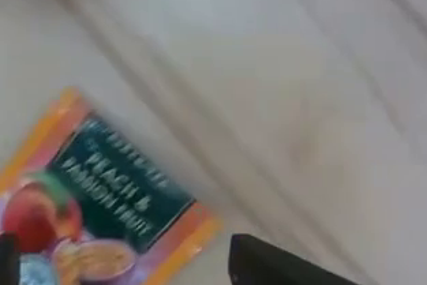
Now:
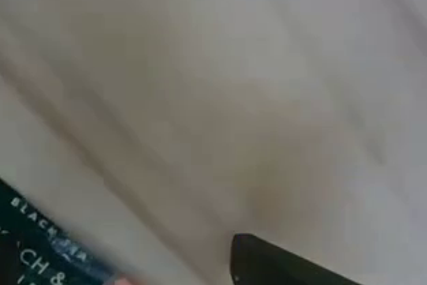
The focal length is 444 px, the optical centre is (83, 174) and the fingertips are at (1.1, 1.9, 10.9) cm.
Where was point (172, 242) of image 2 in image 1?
[227, 182]
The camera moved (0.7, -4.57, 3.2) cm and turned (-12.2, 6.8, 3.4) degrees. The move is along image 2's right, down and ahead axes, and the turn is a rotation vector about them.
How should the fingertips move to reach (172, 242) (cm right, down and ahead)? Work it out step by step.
Same point in image 1: (227, 182)
Lens distortion: small
Without the rotation = (227, 182) rotated by (12.2, -6.8, -3.4) degrees = (170, 81)
Shift in y = 81 - 242 = -161 px
Pixels from centre = 81 - 174 = -93 px
Depth = (focal length · move down - pixels from centre · move ahead) / shift = (444 · (-4.57) - (-93) · 3.2) / (-161) = (-2029.08 - (-297.6)) / (-161) = -1731.48 / (-161) = 10.8 cm
Right of the camera = (x - centre x) · depth / focal length = (172 - 83) · 10.8 / 444 = 2.2 cm
Down from the camera = (y - centre y) · depth / focal length = (242 - 174) · 10.8 / 444 = 1.7 cm
From the fingertips = (right, down, depth) - fingertips = (2.2, 1.7, 10.8) - (1.1, 1.9, 10.9) = (1.1, -0.2, -0.1) cm
Would closing now pinch that exact spot? yes
